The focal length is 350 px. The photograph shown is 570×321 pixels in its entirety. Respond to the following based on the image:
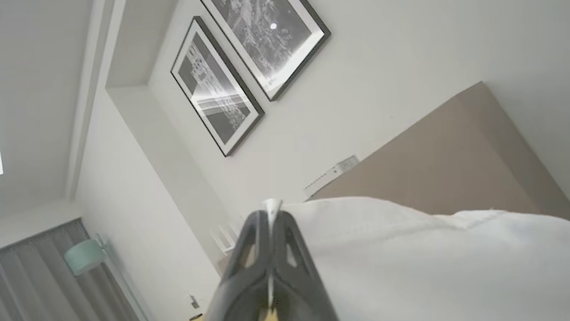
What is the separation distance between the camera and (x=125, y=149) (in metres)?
2.17

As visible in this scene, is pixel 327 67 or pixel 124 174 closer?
pixel 327 67

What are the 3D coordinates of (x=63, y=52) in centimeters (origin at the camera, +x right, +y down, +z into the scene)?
(-126.0, -61.4, 197.8)

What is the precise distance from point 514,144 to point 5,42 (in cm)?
221.0

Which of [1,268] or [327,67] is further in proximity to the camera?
[1,268]

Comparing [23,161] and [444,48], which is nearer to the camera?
[444,48]

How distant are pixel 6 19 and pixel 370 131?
5.731 ft

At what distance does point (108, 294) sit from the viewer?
10.498 feet

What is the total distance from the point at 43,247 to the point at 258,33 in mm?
3010

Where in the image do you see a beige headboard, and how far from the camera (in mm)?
[456, 151], 913 mm

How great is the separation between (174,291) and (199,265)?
1.860 ft

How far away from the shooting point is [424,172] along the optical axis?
984 millimetres

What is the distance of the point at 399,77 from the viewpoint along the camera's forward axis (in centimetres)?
123.0

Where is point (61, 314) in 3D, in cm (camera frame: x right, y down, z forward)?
(-201.4, 138.2, 290.1)

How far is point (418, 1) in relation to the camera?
3.691 feet

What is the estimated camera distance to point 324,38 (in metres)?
1.34

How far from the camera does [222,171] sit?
6.651 feet

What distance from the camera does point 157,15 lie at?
6.072 feet
